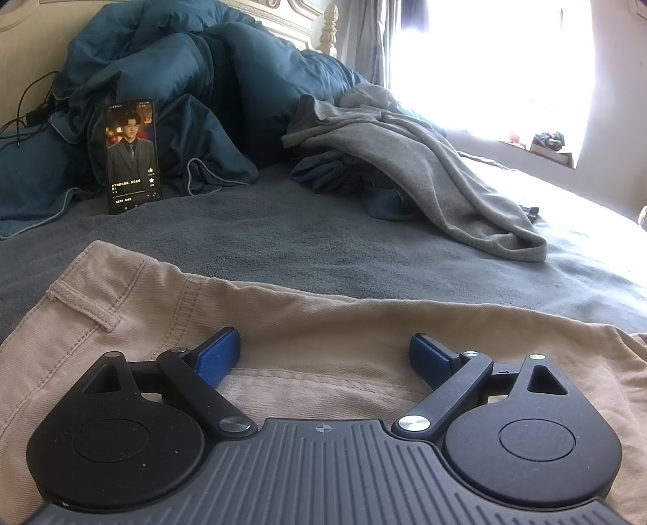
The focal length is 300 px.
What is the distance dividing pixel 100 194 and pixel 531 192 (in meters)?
0.960

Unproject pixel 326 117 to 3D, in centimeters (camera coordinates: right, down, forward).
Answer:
(0.4, -23.7, 44.5)

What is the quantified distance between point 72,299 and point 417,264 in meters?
0.253

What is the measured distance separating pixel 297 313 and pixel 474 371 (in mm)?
88

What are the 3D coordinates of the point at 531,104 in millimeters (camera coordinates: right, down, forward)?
(1636, -1279, 1733)

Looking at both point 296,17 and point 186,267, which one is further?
point 296,17

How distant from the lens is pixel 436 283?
23.2cm

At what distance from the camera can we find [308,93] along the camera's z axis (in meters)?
0.480

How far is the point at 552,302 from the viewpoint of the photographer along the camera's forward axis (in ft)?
0.707

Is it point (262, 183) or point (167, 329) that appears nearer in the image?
point (167, 329)

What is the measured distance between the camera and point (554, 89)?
159.8 centimetres

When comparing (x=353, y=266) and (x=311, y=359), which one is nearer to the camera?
(x=311, y=359)

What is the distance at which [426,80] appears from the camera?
182.2cm

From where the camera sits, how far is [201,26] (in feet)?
1.460

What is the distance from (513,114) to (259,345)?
2561 millimetres

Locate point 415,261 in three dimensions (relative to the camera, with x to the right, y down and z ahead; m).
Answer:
(0.081, -0.004, 0.262)

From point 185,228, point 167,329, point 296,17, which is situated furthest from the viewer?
point 296,17

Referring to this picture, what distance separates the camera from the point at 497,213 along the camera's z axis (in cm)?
35.1

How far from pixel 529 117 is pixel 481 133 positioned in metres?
0.524

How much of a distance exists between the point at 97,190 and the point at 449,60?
2.324 m

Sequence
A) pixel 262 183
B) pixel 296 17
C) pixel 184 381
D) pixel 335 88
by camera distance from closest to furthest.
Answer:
pixel 184 381 → pixel 262 183 → pixel 335 88 → pixel 296 17

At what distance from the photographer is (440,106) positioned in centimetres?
191.3

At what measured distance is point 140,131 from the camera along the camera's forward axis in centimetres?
30.3
